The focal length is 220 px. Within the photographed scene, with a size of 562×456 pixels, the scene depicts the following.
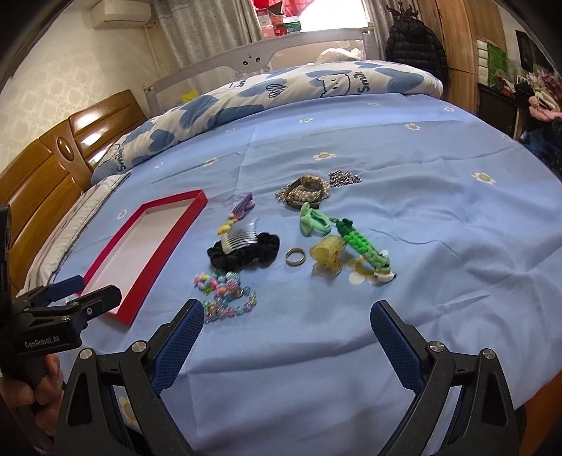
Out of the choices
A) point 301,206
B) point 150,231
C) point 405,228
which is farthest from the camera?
point 150,231

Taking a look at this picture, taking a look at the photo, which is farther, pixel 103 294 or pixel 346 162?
pixel 346 162

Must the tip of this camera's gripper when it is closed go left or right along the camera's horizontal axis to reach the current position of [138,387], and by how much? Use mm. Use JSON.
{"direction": "left", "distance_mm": 47}

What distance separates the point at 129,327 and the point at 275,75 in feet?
3.833

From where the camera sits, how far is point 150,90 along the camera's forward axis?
4.093 ft

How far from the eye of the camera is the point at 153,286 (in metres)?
0.267

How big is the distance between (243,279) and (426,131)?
1.910 feet

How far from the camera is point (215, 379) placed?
15.6cm

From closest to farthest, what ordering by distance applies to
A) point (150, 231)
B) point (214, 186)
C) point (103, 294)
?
point (103, 294) → point (150, 231) → point (214, 186)

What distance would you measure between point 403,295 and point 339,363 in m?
0.081

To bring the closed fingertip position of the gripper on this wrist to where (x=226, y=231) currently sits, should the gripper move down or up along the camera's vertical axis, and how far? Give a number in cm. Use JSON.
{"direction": "up", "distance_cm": 4.9}

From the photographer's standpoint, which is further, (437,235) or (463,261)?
(437,235)

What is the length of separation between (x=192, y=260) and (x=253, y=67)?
63.64 inches

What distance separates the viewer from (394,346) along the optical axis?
79 mm

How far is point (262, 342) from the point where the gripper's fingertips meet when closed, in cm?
7.3

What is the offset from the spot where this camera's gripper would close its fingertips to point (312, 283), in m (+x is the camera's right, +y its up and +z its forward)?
(0.026, -0.007, 0.088)

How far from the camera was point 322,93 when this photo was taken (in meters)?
0.774

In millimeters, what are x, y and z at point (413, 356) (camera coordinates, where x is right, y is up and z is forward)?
(48, -44, 62)

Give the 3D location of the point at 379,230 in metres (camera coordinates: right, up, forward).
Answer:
(0.113, 0.013, 0.245)

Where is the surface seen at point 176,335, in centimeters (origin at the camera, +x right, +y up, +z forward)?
(-4.7, -4.1, 7.8)

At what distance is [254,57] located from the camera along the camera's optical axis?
1.160m

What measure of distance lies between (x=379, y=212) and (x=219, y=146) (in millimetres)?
587

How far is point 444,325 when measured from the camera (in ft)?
0.468

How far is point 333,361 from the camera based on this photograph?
0.497 ft

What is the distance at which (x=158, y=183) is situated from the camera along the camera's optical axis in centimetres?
57.8

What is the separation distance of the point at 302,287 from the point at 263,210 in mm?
160

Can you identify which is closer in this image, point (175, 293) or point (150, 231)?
point (175, 293)
